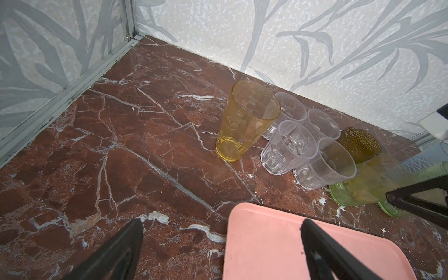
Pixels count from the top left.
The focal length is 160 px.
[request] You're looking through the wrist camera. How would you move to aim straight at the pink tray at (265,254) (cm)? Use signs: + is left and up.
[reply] [-6.9, -18.0]
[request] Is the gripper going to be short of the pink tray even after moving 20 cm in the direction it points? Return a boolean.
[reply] False
